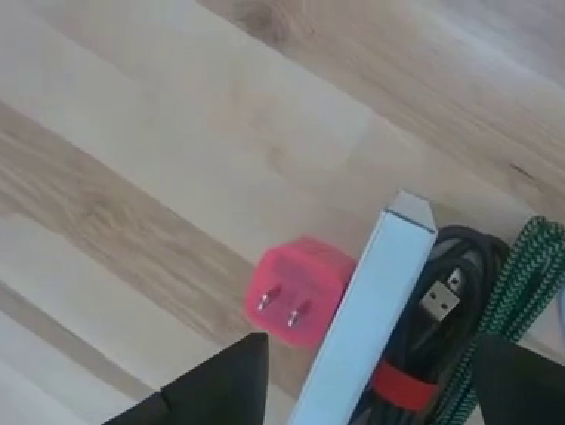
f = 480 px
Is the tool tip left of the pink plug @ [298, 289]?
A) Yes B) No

B

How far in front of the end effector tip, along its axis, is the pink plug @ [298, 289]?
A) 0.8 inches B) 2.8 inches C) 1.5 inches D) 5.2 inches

B

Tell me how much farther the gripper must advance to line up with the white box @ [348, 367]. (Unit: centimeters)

1.7 centimeters

